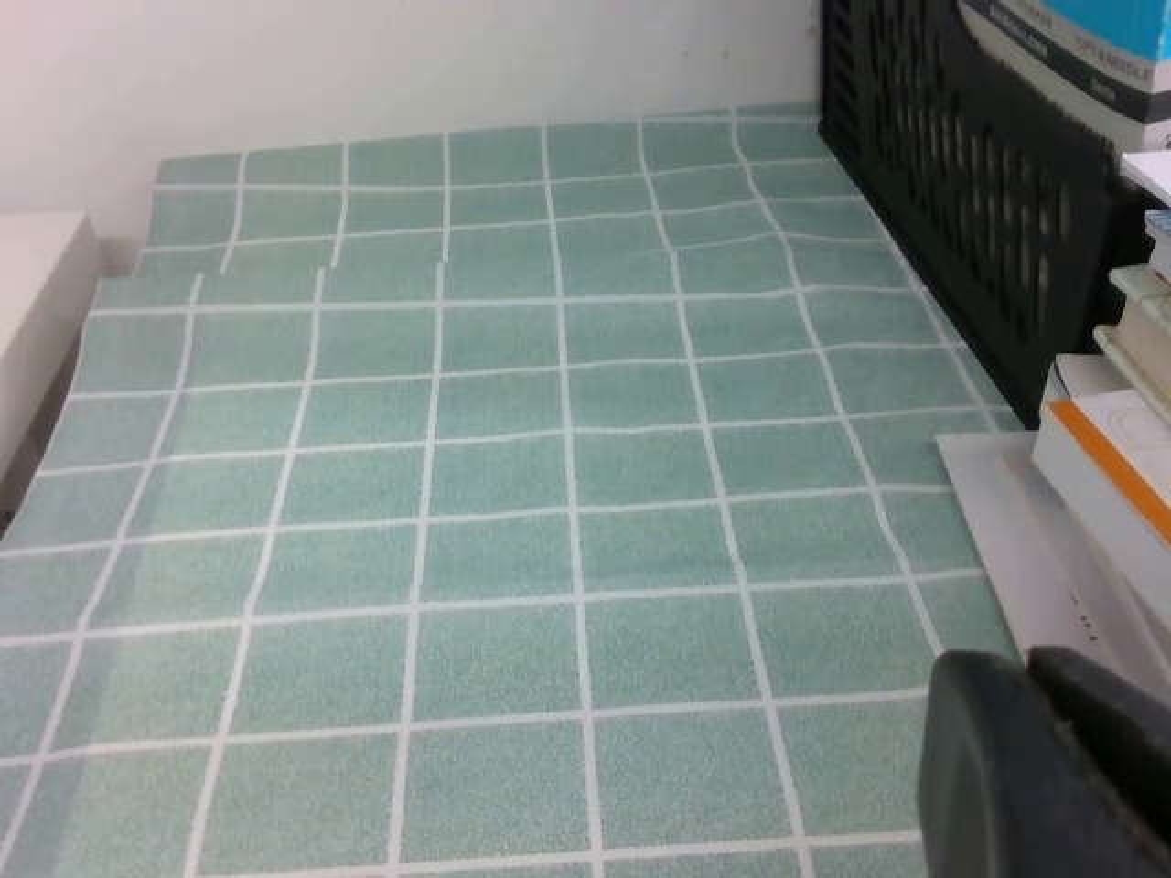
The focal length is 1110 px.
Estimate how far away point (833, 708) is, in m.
0.302
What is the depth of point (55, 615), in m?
0.338
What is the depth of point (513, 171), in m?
0.552
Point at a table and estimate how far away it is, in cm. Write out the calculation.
Pixel: (493, 549)
Endpoints: (29, 497), (940, 489)
Apparent size = √((940 − 29)² + (497 − 489)²) = 911 px
Physical size ≈ 30.3 cm
Distance = focal length × physical size ÷ apparent size = 1110 × 30.3 ÷ 911 = 36.9 cm
